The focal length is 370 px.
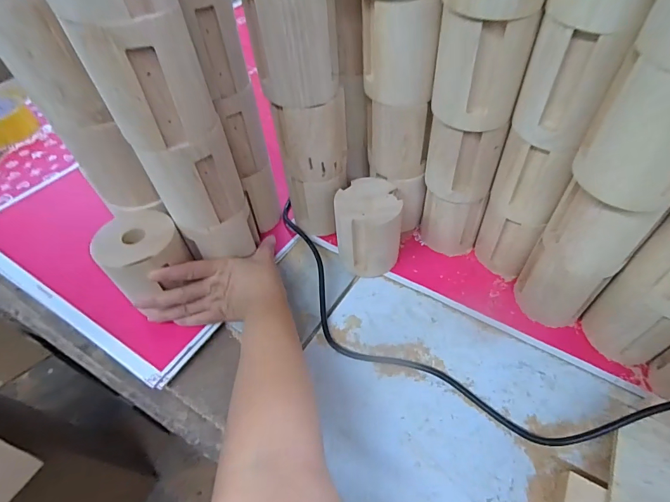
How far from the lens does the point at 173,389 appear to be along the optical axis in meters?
0.42

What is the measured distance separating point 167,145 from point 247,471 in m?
0.27

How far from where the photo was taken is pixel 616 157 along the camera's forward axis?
0.25 meters

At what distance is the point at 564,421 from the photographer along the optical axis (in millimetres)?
357

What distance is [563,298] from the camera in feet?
1.23

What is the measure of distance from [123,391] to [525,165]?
0.50m

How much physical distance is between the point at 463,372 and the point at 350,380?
0.400 feet

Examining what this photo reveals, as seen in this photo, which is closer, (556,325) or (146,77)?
(146,77)

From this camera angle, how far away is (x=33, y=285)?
51.9 cm

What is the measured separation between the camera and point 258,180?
48.0cm

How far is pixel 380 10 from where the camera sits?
1.027ft

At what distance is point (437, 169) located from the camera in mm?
401

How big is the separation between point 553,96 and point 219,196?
1.066 feet

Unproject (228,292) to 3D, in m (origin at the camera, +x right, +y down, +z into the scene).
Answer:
(-0.116, 0.046, 0.436)

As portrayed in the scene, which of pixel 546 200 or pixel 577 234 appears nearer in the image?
pixel 577 234

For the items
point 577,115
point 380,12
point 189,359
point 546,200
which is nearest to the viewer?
point 577,115

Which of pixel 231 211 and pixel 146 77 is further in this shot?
pixel 231 211

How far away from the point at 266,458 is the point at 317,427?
0.06 meters

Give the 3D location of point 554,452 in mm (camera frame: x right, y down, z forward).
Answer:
(210, 192, 340)

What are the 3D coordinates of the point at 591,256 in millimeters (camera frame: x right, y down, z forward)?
(239, 5, 323)

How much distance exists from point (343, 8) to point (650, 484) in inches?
19.92

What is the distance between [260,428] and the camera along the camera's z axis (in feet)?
0.91

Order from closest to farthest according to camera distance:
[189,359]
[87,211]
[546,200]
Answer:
[546,200] < [189,359] < [87,211]
